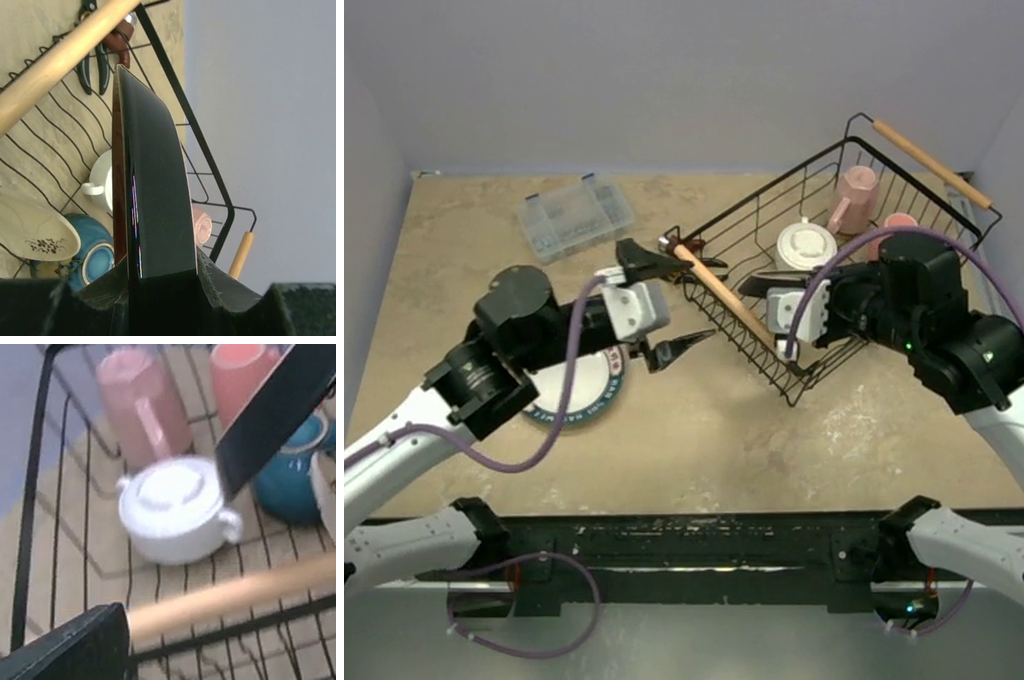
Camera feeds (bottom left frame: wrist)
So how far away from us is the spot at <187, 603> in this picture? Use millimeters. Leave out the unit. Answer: 353
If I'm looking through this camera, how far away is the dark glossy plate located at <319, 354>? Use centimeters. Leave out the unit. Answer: 26.3
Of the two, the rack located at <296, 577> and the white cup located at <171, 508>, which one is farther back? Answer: white cup
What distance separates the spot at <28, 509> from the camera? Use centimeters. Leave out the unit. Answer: 53.7
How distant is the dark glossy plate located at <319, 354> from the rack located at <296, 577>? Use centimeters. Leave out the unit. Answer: 12.8
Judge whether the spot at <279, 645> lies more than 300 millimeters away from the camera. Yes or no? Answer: Yes
